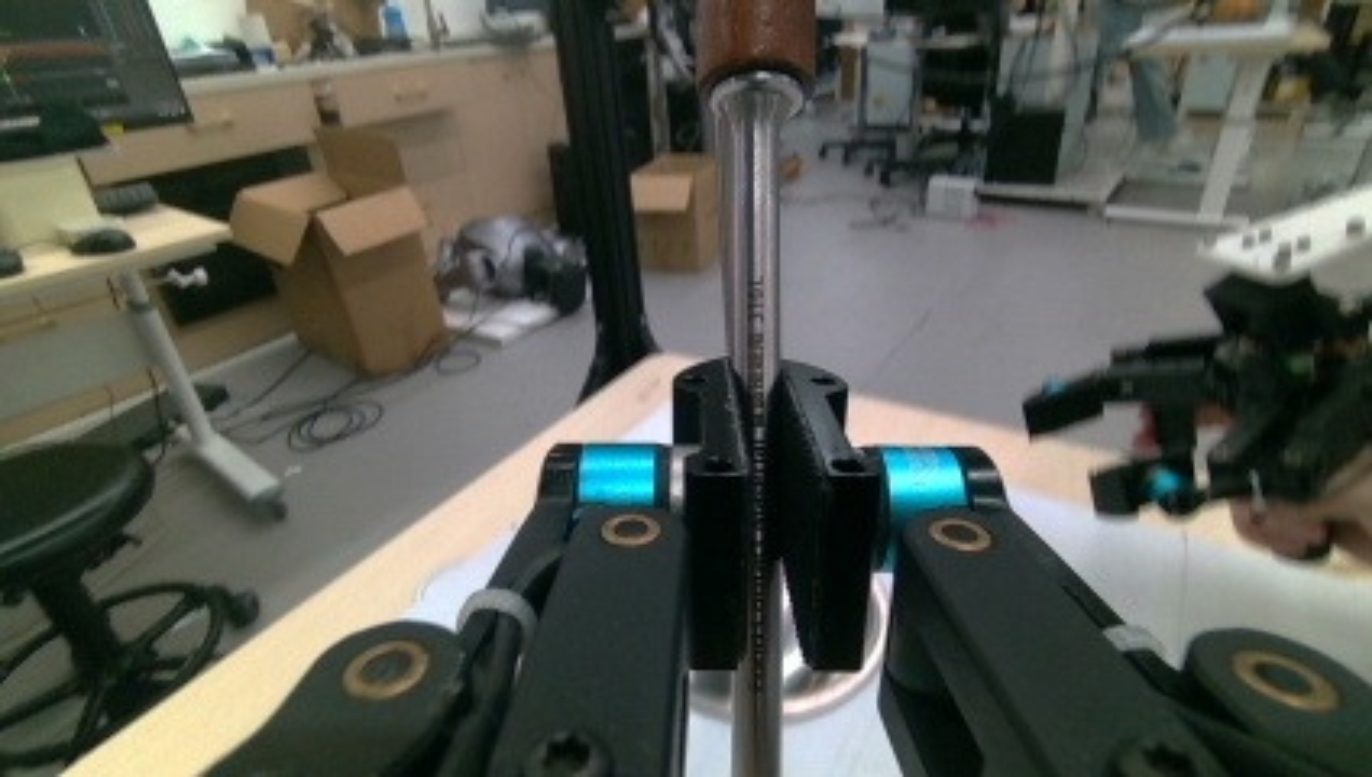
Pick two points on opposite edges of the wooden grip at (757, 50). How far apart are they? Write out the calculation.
Real size ≈ 1.6 cm
Edge pixels: (697, 50), (813, 50)
Size in the image = 813 − 697 = 116 px
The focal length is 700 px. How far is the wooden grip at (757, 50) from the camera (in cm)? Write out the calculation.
Depth = focal length × real size ÷ size in the image = 700 × 1.6 ÷ 116 = 9.7 cm
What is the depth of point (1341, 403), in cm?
28.1
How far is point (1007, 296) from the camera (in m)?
2.401
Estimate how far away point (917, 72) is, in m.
3.615
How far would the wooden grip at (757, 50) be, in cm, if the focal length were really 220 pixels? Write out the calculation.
Depth = focal length × real size ÷ size in the image = 220 × 1.6 ÷ 116 = 3.0 cm
